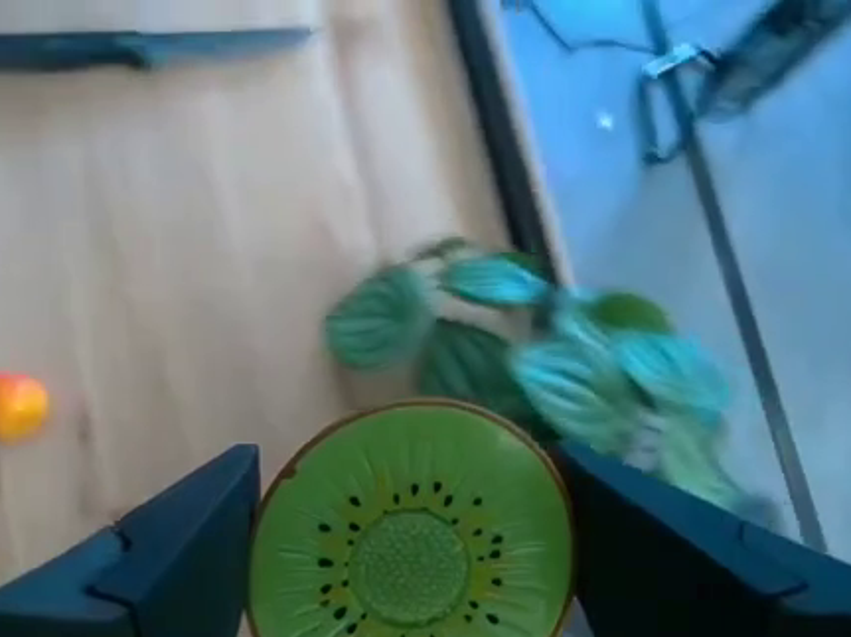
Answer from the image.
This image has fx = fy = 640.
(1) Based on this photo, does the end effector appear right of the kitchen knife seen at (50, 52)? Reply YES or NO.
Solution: YES
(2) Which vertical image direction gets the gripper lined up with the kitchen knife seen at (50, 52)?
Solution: up
